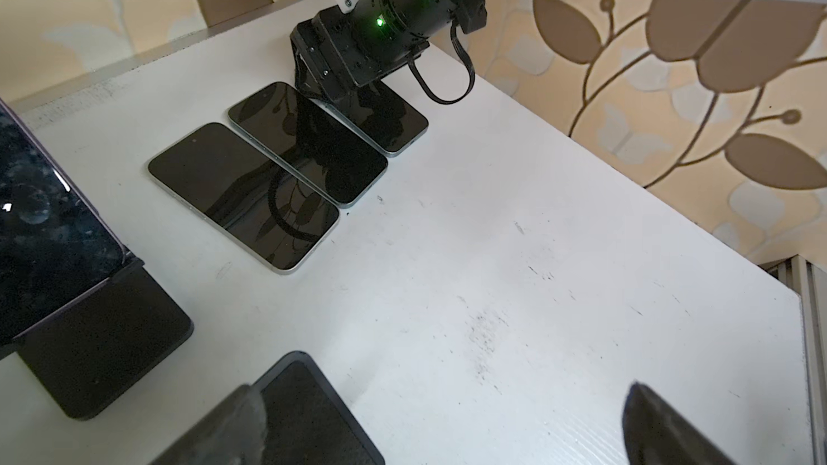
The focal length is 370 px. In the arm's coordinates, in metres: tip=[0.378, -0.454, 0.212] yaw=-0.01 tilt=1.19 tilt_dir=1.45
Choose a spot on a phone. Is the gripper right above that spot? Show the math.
Phone: pixel (214, 169)
Spot straight below the gripper: (387, 461)
Offset right in the picture ≈ -0.152 m
Offset up in the picture ≈ 0.200 m
Picture right, in the arm's axes = (cos(yaw), sin(yaw)) = (cos(-0.01), sin(-0.01)) = (1.000, -0.010)
Picture up, in the arm's axes = (-sin(yaw), cos(yaw)) = (0.010, 1.000)
Move = offset right · picture right + offset up · picture up = -0.152 · (1.000, -0.010) + 0.200 · (0.010, 1.000) = (-0.150, 0.202) m
Target = tip + move = (0.378, -0.454) + (-0.150, 0.202) = (0.228, -0.252) m
Length of the move = √((-0.150)² + 0.202²) = 0.252 m
Lined up (within 0.02 m)? 0.252 ≥ 0.02, so no
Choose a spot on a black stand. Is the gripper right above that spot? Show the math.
Black stand: pixel (91, 350)
Spot straight below the gripper: (387, 461)
Offset right in the picture ≈ -0.174 m
Offset up in the picture ≈ 0.061 m
Picture right, in the arm's axes = (cos(yaw), sin(yaw)) = (cos(-0.01), sin(-0.01)) = (1.000, -0.010)
Picture up, in the arm's axes = (-sin(yaw), cos(yaw)) = (0.010, 1.000)
Move = offset right · picture right + offset up · picture up = -0.174 · (1.000, -0.010) + 0.061 · (0.010, 1.000) = (-0.173, 0.063) m
Target = tip + move = (0.378, -0.454) + (-0.173, 0.063) = (0.205, -0.391) m
Length of the move = √((-0.173)² + 0.063²) = 0.184 m
Lined up (within 0.02 m)? 0.184 ≥ 0.02, so no
